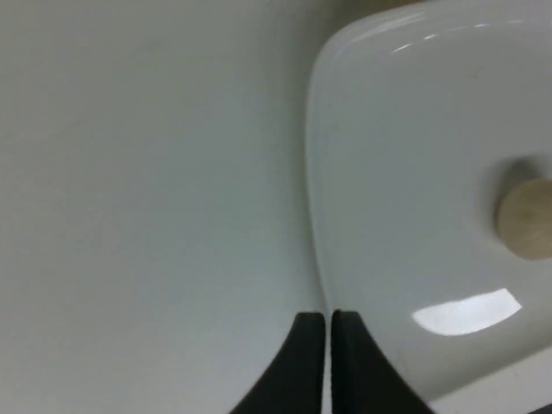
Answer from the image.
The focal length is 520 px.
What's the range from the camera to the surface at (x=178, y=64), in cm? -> 26.7 centimeters
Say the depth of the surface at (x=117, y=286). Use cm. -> 27.4 centimeters
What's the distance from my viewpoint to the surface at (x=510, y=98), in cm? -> 32.1 centimeters
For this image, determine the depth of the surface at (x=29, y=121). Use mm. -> 252 millimeters
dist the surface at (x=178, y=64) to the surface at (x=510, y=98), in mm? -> 204 millimeters
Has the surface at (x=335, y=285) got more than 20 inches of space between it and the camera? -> no
